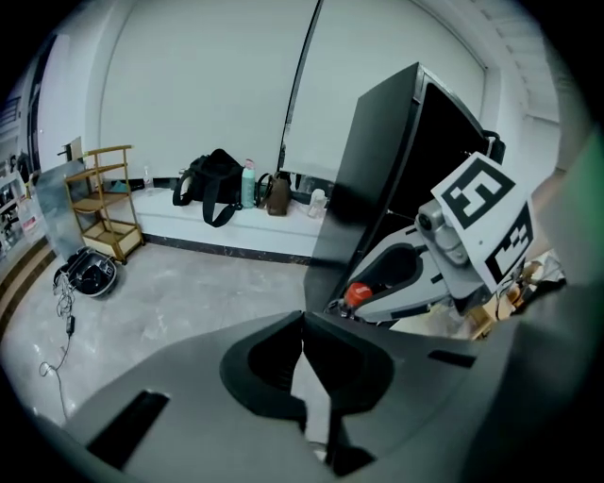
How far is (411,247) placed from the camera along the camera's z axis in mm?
136

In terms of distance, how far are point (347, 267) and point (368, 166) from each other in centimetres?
31.1

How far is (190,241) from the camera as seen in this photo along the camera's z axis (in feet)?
3.035

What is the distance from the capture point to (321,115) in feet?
2.409

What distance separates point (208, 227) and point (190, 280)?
374mm

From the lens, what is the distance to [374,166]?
0.341 m

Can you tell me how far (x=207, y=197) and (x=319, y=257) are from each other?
70.9 centimetres

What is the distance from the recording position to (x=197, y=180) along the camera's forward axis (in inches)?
28.22

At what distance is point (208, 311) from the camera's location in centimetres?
65.4

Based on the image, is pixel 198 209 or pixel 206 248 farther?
pixel 206 248

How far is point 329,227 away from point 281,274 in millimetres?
555

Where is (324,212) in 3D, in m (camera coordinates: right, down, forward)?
(0.147, -0.187, 0.919)

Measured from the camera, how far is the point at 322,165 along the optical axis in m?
0.897

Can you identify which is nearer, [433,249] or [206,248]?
[433,249]

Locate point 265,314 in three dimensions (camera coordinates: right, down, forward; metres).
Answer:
(-0.202, 0.413, 0.734)

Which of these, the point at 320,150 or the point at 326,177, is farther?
the point at 326,177

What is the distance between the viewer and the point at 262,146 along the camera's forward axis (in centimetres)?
83.8
